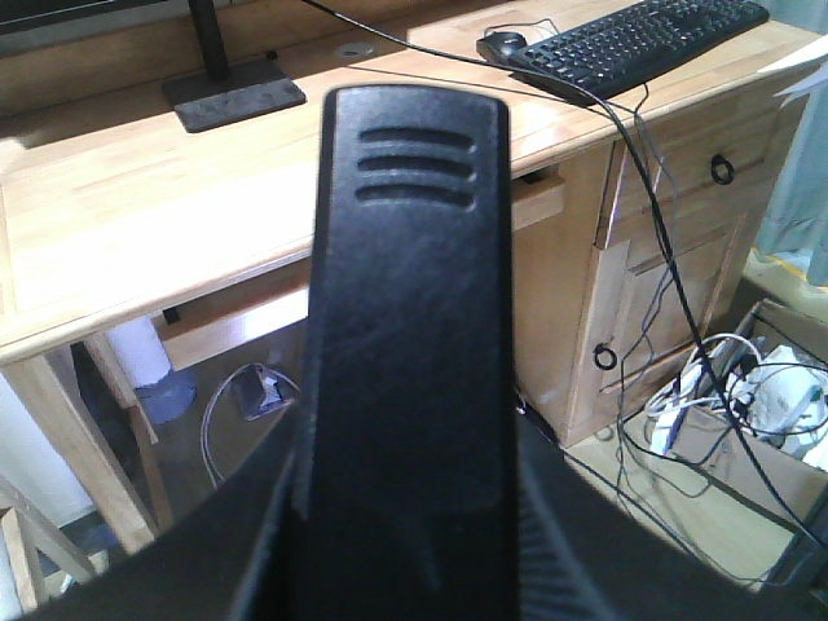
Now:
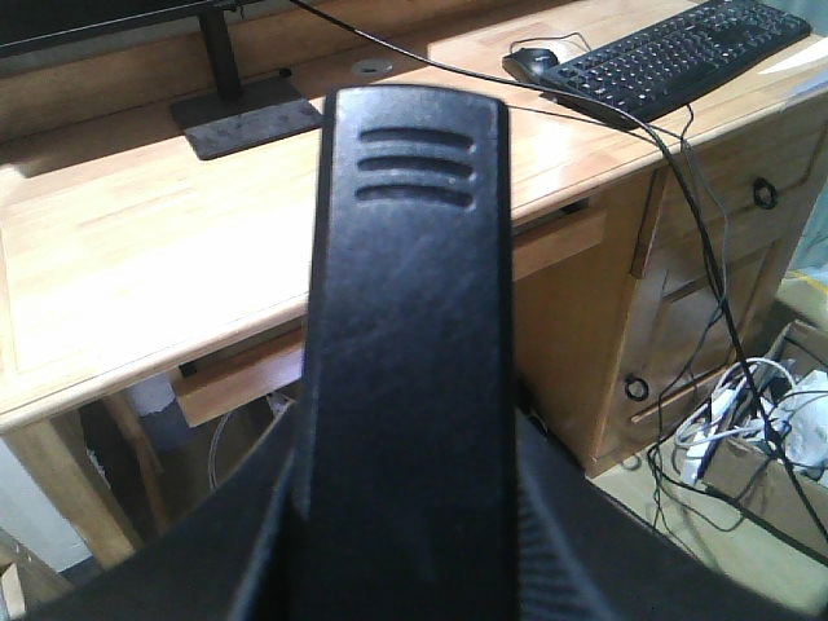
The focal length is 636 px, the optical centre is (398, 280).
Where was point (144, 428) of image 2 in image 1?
[139, 400]
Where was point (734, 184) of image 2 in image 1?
[691, 160]
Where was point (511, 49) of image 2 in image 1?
[485, 34]
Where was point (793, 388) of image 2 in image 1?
[759, 362]
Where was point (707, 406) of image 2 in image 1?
[676, 380]
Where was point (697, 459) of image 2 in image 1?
[666, 429]
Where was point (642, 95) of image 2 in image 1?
[601, 73]
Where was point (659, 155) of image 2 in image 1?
[613, 129]
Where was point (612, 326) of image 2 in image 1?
[580, 297]
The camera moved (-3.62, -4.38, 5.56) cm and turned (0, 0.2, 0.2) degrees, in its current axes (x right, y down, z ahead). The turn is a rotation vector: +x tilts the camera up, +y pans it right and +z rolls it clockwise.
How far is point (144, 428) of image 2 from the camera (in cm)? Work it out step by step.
Match in image 1: (139, 400)
Lens distortion: small
Without the rotation = (139, 400) rotated by (0, -0.2, -0.2) degrees = (137, 401)
Parallax in y = 401 - 428 = -27 px
Pixels from centre = 401 - 280 = 121 px
Depth = (focal length * move down - pixels from centre * move ahead) / parallax = (636 * (-4.38) - 121 * 5.56) / (-27) = (-2785.68 - 672.76) / (-27) = -3458.44 / (-27) = 128.1 cm
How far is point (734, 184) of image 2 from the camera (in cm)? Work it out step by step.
Match in image 1: (691, 160)
Lens distortion: small
Without the rotation = (691, 160) rotated by (0, -0.2, -0.2) degrees = (688, 159)
Parallax in x = 688 - 734 = -46 px
Pixels from centre = 688 - 398 = 290 px
Depth = (focal length * move right - pixels from centre * move ahead) / parallax = (636 * (-3.62) - 290 * 5.56) / (-46) = (-2302.32 - 1612.4) / (-46) = -3914.72 / (-46) = 85.1 cm
